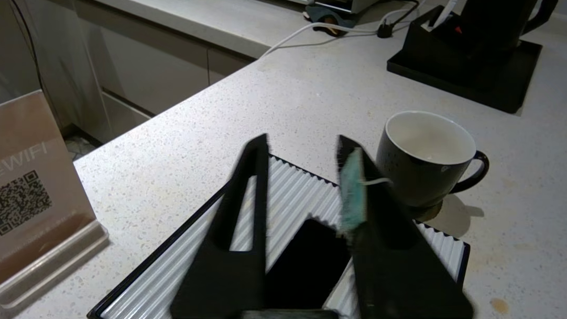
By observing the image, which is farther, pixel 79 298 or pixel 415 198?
pixel 415 198

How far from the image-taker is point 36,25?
4.306 feet

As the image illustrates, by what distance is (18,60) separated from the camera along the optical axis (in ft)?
4.415

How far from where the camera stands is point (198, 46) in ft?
2.878

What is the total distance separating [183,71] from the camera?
96.8 centimetres

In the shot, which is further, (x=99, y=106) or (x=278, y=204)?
(x=99, y=106)

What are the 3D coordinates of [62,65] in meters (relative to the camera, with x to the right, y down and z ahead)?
(-0.916, -0.387, 1.382)

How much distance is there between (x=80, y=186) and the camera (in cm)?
30.9

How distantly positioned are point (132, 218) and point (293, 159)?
209mm

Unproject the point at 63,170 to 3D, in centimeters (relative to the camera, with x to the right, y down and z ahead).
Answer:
(-18.9, 1.0, 28.6)

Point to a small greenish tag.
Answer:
(352, 192)

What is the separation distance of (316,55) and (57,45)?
1145mm

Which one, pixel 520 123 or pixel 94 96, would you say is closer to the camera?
pixel 520 123

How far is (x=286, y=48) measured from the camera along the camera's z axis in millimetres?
727

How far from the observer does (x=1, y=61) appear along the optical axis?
4.263ft

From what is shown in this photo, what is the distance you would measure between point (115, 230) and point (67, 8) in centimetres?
112.3

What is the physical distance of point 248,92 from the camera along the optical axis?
576mm

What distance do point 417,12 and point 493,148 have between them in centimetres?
60.0
